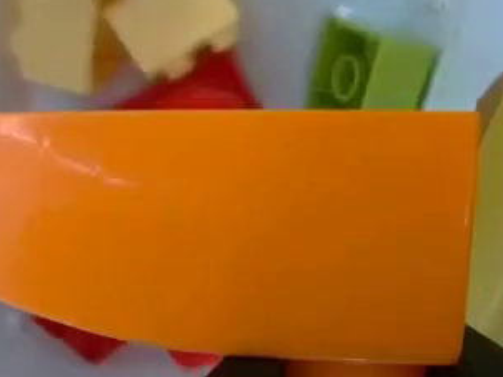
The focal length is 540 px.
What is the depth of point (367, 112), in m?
0.07
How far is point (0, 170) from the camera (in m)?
0.08
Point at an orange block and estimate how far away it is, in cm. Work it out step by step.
Pixel: (235, 232)
Opposite edges: (163, 345), (165, 112)
Size in pixels = sqrt((165 - 163)**2 + (345 - 112)**2) = 233 px
Actual size ~ 3.5 cm
Distance = focal length * actual size / size in pixels = 540 * 3.5 / 233 = 8.1 cm
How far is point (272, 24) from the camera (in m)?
0.18
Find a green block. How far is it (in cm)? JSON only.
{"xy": [373, 65], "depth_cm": 14.9}
